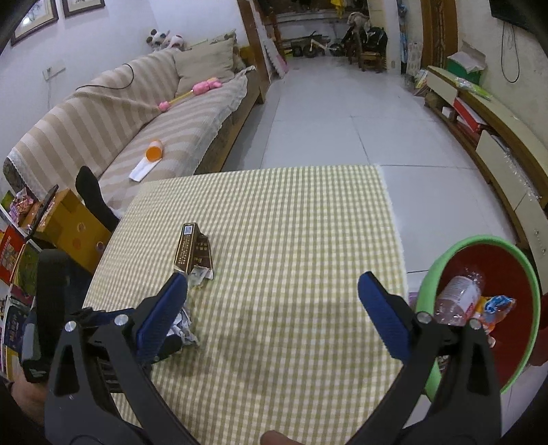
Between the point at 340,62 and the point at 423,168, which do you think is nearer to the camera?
the point at 423,168

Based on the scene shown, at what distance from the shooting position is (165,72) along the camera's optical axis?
1116 millimetres

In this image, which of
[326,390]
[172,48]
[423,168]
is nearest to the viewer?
[326,390]

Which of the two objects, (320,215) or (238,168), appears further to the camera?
(238,168)

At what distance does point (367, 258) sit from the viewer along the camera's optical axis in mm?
247

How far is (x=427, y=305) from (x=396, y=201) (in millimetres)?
787

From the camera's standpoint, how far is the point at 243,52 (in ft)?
4.534

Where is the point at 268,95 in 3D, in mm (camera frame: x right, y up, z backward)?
(-57, 1292, -1896)

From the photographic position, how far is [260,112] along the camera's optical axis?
5.406 ft

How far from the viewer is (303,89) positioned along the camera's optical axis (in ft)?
6.134

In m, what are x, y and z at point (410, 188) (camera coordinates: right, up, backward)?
(0.649, 0.156, -0.851)

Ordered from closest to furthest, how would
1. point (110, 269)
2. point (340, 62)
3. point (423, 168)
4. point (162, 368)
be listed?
point (162, 368), point (110, 269), point (423, 168), point (340, 62)

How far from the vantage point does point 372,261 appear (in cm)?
24.3

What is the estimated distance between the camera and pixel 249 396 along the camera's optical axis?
0.560ft

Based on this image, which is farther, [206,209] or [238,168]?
[238,168]

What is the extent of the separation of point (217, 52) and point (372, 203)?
1.609 metres

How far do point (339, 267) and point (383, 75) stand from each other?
2.918m

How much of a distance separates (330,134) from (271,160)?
1.414ft

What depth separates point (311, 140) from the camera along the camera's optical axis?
4.007 feet

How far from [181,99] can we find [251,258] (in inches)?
54.69

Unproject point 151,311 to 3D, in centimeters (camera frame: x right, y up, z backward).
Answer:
(-5.1, -3.8, -7.3)

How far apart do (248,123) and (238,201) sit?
1404 millimetres

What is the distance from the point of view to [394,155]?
1.010m
